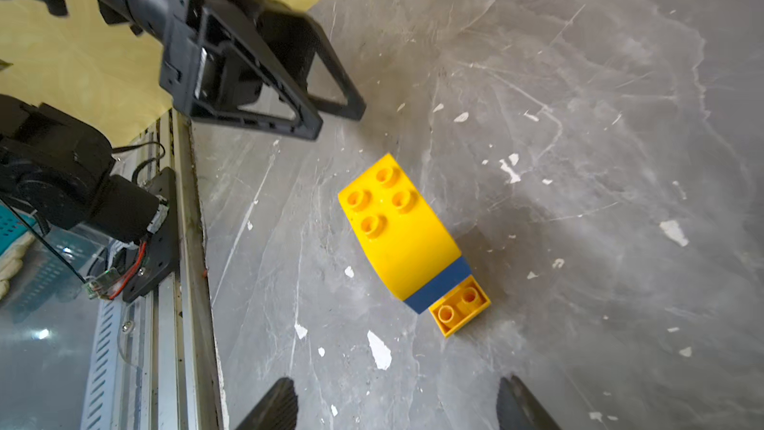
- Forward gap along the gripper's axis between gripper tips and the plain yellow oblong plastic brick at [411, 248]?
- 4.9 cm more.
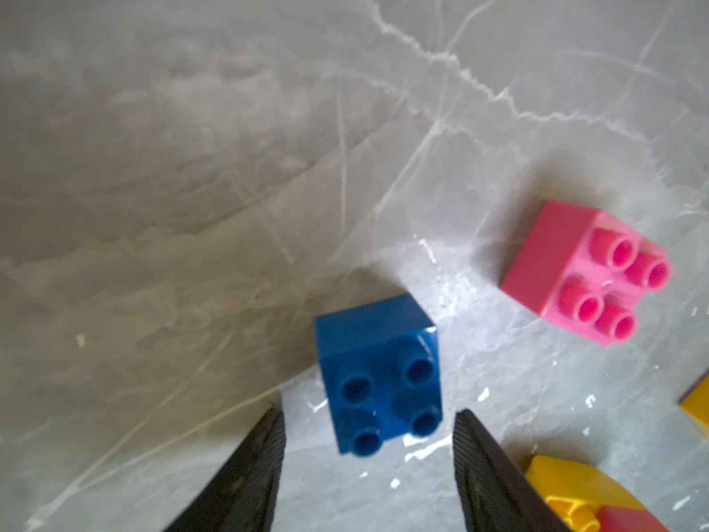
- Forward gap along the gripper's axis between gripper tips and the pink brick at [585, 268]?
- 1.2 cm more.
